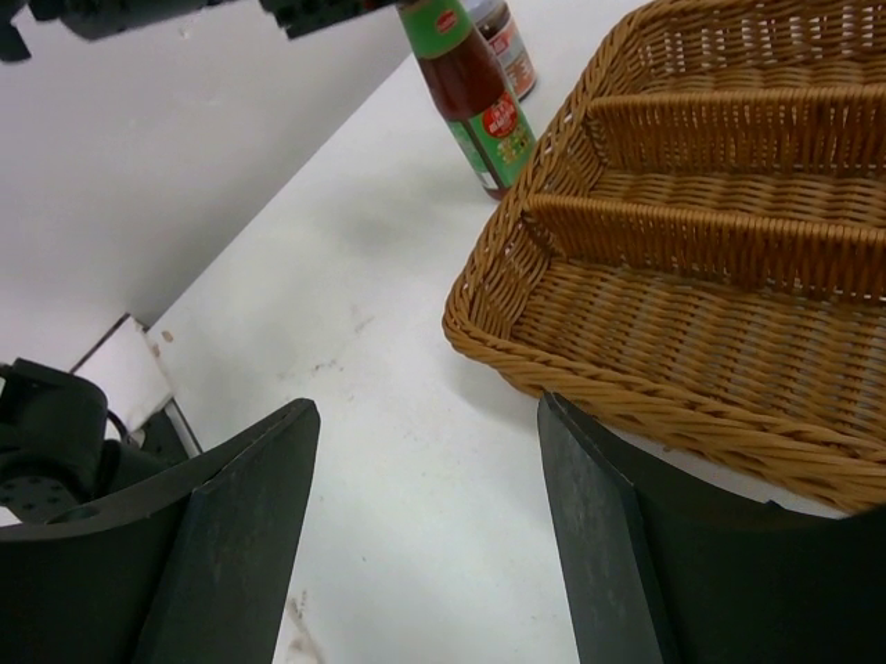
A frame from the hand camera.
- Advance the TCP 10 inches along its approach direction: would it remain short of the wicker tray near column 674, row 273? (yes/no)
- No.
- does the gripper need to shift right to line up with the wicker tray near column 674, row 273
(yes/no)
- Yes.
